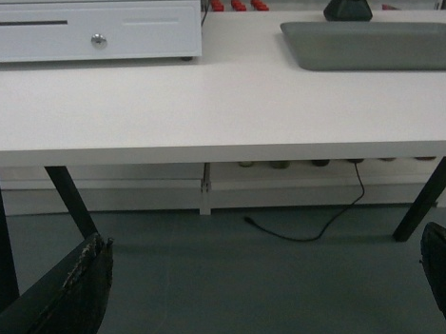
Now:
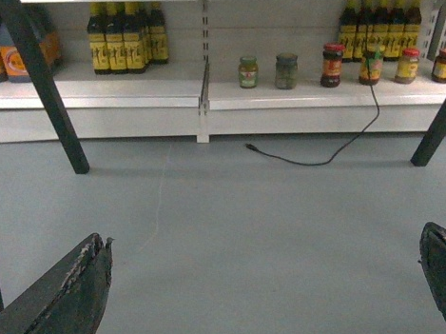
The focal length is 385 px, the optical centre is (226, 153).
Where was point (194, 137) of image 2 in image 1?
[197, 210]
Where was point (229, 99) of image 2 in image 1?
[229, 180]
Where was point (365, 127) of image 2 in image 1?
[354, 200]
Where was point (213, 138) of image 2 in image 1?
[214, 211]
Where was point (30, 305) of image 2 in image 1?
on the gripper
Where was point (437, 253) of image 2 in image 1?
on the gripper
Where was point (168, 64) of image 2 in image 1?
hidden
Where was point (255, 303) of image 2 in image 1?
out of view
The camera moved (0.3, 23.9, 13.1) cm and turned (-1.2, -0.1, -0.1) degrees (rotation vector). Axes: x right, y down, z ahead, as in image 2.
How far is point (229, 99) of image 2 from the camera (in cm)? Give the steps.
In image 1: (229, 180)
Lens distortion: small
With the camera's turn undone = (229, 180) rotated by (1.2, 0.1, 0.1) degrees = (230, 172)
Shift in y = 172 − 99 = 73 px
Pixels from centre = 172 − 153 = 19 px
Depth = (focal length × move down − pixels from centre × move ahead) / shift = (385 × 23.9 − 19 × 13.1) / 73 = (9201.5 − 248.9) / 73 = 8952.6 / 73 = 122.6 cm
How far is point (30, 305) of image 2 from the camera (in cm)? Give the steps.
In image 1: it moves with the camera, so can't triangulate
Depth by eye ≈ 7.2 cm
